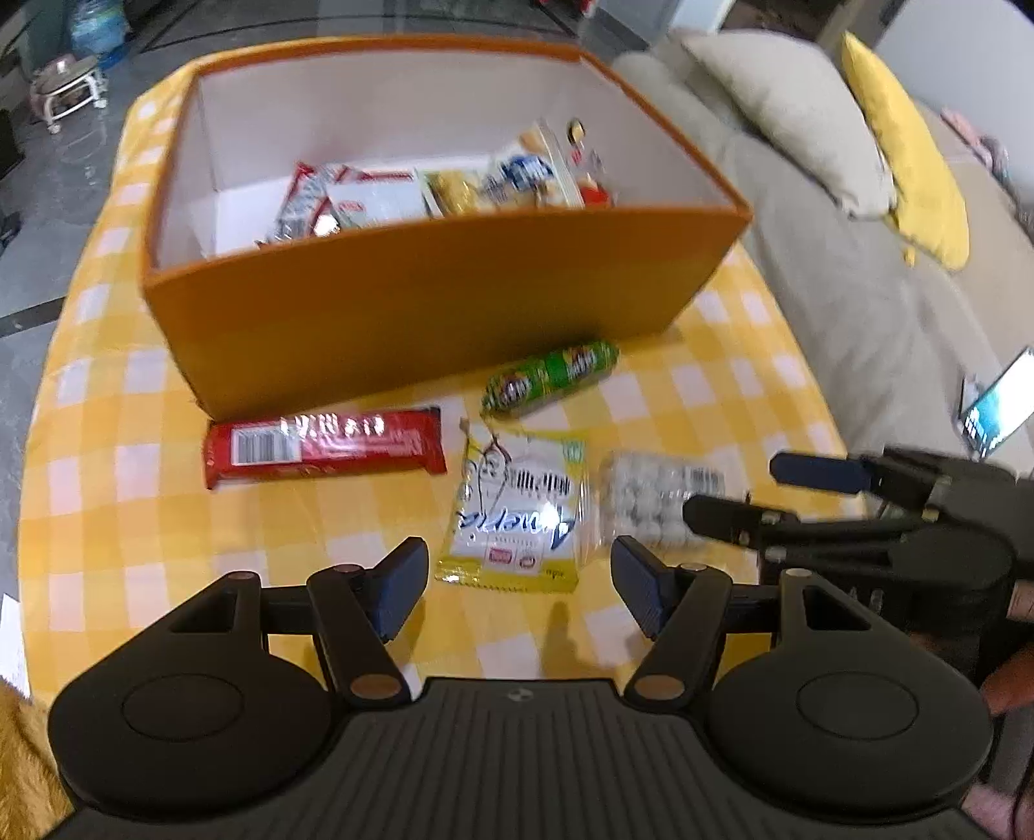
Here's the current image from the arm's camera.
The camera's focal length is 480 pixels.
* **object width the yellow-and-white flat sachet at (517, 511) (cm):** 6.4
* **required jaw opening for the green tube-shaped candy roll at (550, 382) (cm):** 2.5
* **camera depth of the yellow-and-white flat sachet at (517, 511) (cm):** 22.7
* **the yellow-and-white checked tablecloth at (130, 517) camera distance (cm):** 18.0
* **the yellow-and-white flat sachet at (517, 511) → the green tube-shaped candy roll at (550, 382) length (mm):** 73
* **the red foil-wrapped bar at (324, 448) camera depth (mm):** 214
